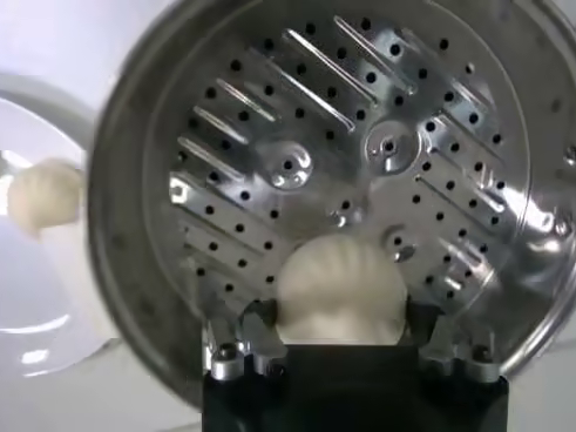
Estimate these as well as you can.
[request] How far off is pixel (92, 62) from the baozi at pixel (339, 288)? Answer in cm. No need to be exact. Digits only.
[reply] 33
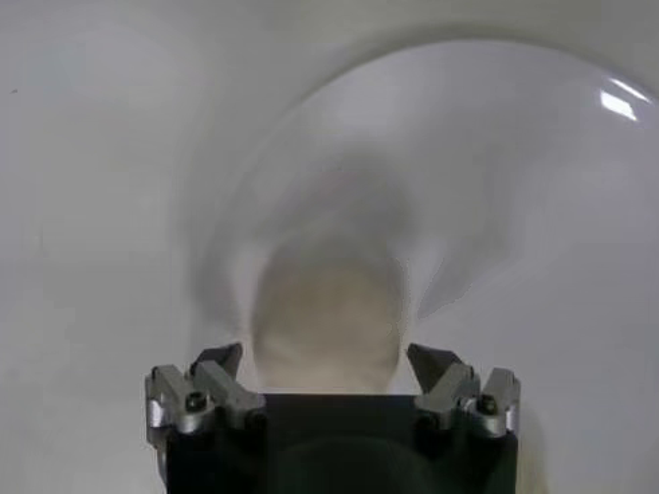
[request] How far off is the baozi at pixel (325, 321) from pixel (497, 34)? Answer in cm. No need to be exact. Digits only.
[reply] 19
